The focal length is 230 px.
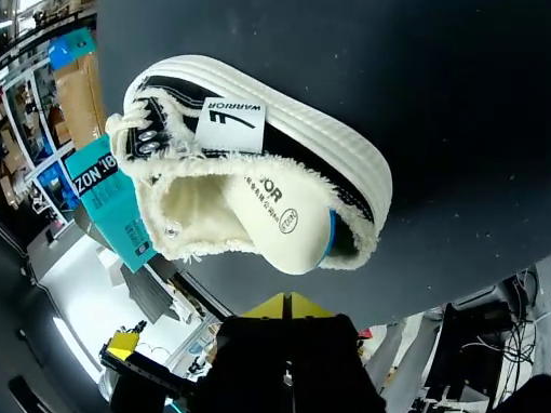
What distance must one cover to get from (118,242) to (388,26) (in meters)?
0.599

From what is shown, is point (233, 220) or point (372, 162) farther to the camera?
point (233, 220)

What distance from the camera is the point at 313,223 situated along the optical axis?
0.362 feet

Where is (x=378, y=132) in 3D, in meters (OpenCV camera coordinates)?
(0.058, -0.042, 0.115)

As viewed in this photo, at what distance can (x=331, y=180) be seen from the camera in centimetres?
10.3

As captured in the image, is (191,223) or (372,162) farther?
(191,223)

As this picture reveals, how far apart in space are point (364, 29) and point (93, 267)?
3925mm

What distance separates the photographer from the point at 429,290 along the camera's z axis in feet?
0.502

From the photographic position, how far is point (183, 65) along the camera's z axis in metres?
0.137

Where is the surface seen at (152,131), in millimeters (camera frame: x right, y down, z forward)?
(-72, -44, 114)

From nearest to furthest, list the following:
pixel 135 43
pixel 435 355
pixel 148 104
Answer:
pixel 148 104 < pixel 135 43 < pixel 435 355

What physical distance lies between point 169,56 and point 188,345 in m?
1.493

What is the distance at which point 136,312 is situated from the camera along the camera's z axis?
2.402 m

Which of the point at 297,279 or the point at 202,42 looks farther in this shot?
the point at 297,279

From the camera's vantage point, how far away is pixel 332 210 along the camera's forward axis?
0.105m

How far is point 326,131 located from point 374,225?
0.055 m

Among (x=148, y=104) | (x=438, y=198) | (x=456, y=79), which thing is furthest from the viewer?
(x=148, y=104)

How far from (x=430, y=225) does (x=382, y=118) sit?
77mm

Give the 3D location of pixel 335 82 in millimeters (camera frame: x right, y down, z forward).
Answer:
(34, -70, 112)

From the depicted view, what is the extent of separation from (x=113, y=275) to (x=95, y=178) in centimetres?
325.2

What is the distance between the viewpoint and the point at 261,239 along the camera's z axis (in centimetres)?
13.5

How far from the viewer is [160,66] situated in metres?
0.141

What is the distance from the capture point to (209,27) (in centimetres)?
13.1
